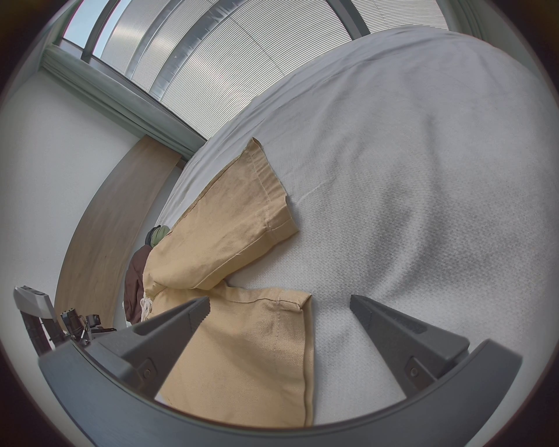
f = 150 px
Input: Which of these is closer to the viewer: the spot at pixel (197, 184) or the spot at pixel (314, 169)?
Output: the spot at pixel (314, 169)
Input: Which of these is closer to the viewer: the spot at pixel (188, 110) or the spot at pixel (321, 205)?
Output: the spot at pixel (321, 205)
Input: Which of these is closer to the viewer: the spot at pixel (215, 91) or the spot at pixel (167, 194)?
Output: the spot at pixel (215, 91)
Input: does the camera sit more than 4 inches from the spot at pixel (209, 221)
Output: yes
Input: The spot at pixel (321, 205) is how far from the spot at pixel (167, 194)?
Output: 49.3 inches
